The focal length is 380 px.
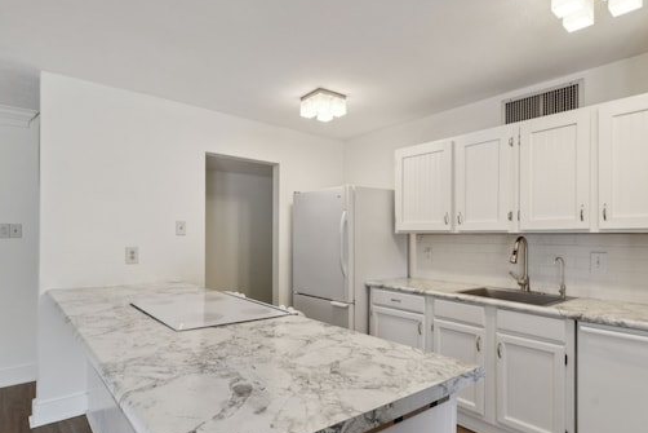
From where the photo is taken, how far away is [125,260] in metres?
2.69

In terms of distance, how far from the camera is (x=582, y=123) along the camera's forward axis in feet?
7.07

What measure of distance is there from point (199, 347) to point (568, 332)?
1835 mm

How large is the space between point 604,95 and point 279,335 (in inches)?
94.9

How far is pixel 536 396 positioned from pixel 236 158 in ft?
9.23

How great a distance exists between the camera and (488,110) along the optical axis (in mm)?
2951

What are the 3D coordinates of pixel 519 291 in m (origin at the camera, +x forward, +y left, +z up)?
(2.59, -1.34, -0.52)

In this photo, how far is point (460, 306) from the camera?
2419 mm

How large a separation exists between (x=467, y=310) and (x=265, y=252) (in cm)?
296

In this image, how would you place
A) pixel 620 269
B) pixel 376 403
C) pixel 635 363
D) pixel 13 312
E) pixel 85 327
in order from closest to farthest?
pixel 376 403 < pixel 85 327 < pixel 635 363 < pixel 620 269 < pixel 13 312

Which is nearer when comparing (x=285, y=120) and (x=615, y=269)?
(x=615, y=269)

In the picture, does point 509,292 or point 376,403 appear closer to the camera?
point 376,403

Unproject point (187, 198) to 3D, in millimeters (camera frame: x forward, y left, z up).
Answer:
(3036, 1090, 137)

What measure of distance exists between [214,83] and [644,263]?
9.38 feet

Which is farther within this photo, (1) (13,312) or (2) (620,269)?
(1) (13,312)

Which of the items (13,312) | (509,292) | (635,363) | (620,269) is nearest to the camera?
(635,363)

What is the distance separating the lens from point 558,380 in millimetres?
1963

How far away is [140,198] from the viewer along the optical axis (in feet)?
9.15

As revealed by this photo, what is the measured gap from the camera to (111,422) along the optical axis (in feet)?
5.69

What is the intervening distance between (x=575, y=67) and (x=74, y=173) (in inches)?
128

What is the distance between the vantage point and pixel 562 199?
2.22m

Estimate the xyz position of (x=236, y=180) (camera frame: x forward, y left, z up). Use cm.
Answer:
(463, 106, 43)

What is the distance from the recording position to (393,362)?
3.46 ft
